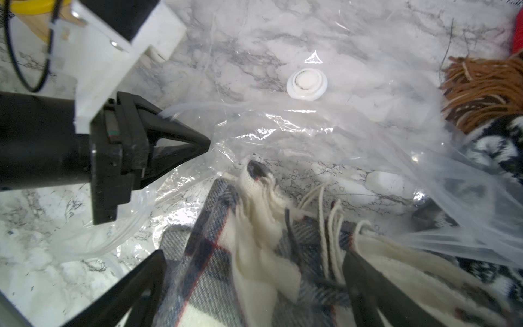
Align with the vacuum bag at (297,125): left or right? Right
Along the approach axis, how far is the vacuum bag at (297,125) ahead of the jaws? 195 mm
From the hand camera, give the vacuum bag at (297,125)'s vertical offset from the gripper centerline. Up 13 mm
